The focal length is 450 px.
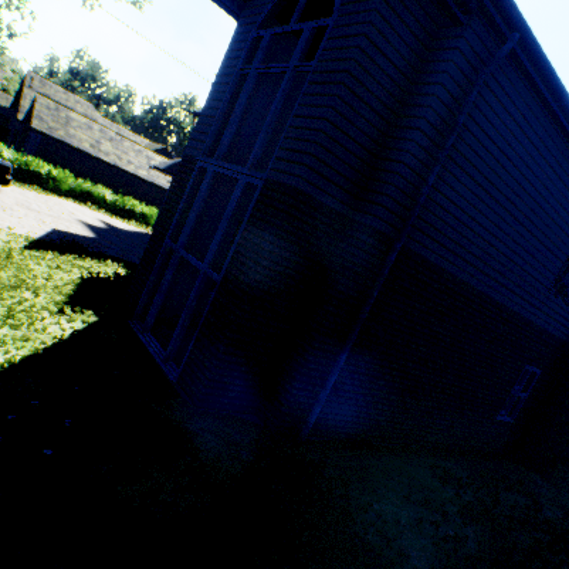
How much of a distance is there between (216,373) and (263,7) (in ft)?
22.1

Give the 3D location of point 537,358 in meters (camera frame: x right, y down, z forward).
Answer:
(6.46, 1.90, 11.42)

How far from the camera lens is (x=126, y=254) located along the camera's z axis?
16173mm

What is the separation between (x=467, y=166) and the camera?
24.3ft

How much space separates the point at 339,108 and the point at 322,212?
141cm

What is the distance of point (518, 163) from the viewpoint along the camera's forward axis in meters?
8.14

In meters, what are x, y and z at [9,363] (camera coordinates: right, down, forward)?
(-3.95, 1.15, 6.53)

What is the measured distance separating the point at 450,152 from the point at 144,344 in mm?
6166

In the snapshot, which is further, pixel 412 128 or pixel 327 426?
pixel 327 426

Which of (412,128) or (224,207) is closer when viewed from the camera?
(412,128)

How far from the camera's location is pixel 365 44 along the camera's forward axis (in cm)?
627

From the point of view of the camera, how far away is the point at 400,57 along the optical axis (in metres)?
6.65

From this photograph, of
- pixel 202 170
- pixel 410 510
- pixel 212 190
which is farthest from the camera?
pixel 212 190

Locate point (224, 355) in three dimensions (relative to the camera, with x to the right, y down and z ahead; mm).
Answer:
(-885, 1058, 6680)

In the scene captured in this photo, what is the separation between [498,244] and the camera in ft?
28.5

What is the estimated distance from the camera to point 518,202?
28.1 ft

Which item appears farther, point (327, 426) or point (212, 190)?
point (212, 190)

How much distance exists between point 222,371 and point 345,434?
2819 mm

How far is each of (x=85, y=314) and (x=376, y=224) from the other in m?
5.75

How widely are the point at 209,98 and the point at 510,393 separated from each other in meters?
9.88

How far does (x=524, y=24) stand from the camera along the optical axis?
6.40 meters

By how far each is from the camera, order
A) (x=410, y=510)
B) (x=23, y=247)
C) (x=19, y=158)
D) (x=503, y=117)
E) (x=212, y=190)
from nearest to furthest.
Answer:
(x=410, y=510)
(x=503, y=117)
(x=212, y=190)
(x=23, y=247)
(x=19, y=158)

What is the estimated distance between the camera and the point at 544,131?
27.0 feet
